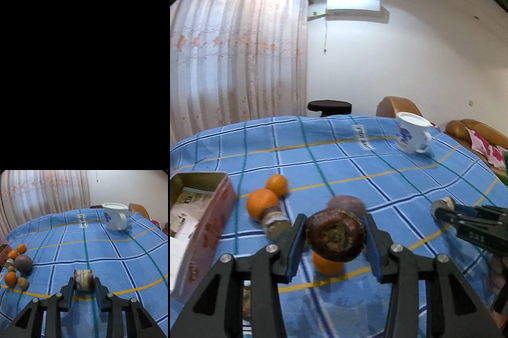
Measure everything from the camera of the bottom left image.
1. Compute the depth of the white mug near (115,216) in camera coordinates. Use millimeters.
That's 233 millimeters.
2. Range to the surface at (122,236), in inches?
9.4 inches.
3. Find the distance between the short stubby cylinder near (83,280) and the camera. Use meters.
Roughly 0.104 meters from the viewpoint.
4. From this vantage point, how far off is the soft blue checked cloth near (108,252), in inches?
Close to 7.3 inches.
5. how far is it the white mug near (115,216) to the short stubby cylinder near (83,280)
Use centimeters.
Around 23.2 centimeters.
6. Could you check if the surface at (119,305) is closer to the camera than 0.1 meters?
yes
